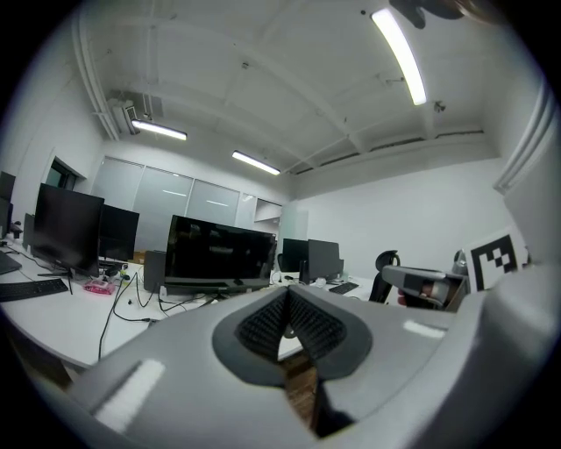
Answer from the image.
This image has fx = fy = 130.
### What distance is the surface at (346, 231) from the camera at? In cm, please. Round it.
260 cm

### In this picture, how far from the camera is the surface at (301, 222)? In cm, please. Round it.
367 cm

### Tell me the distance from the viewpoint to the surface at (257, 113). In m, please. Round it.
2.18 m

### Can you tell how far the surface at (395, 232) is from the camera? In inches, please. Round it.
72 in

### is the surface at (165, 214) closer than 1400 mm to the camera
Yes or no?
no

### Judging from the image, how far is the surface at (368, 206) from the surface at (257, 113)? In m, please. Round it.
2.89 m

